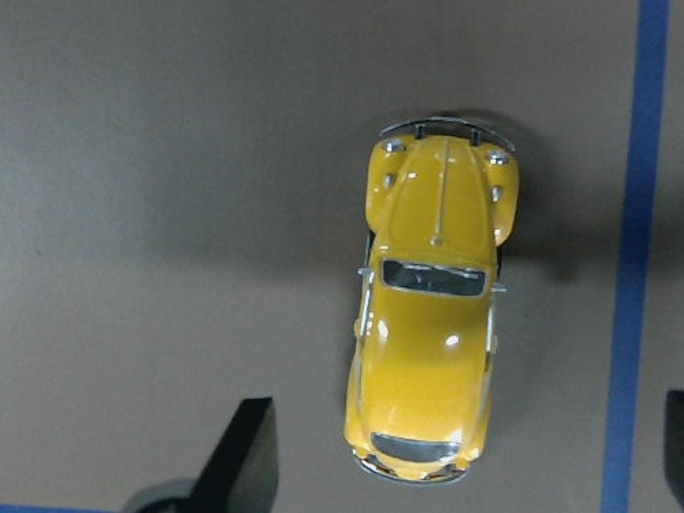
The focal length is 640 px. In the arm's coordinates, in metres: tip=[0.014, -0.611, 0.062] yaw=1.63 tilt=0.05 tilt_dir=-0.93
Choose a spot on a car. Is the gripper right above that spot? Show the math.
Car: pixel (444, 172)
Going straight down, the gripper lands at: (462, 368)
Error right in the picture ~ -0.005 m
Error up in the picture ~ 0.057 m
Picture right, in the arm's axes = (cos(yaw), sin(yaw)) = (cos(1.63), sin(1.63)) = (-0.059, 0.998)
Picture up, in the arm's axes = (-sin(yaw), cos(yaw)) = (-0.998, -0.059)
Move = error right * picture right + error up * picture up = -0.005 * (-0.059, 0.998) + 0.057 * (-0.998, -0.059) = (-0.057, -0.008) m
Goal = tip + move = (0.014, -0.611) + (-0.057, -0.008) = (-0.043, -0.619) m
Length of the move = sqrt((-0.057)**2 + (-0.008)**2) = 0.058 m
Lined up (within 0.02 m)? 0.058 >= 0.02, so no
